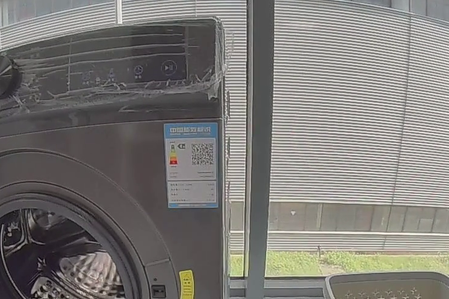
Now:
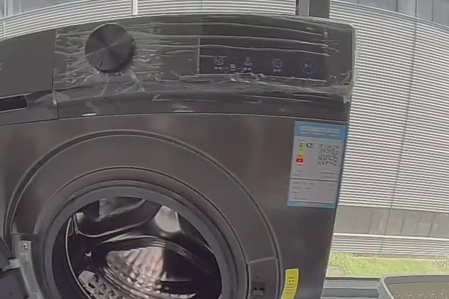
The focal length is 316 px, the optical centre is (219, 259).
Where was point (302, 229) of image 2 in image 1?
[189, 230]
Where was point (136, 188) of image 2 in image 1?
[37, 200]
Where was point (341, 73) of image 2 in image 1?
[202, 71]
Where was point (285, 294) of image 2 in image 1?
[184, 296]
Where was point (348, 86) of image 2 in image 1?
[213, 82]
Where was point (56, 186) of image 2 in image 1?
out of view
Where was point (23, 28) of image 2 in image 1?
out of view
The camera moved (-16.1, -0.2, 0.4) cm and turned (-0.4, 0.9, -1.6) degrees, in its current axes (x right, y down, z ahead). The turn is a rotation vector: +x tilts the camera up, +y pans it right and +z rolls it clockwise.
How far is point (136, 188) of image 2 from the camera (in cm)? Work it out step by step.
Same point in image 1: (37, 200)
Lens distortion: too large to triangulate
Depth ≈ 41.4 cm
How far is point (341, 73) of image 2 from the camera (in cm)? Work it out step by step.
Same point in image 1: (202, 71)
Lens distortion: too large to triangulate
Depth ≈ 32.7 cm
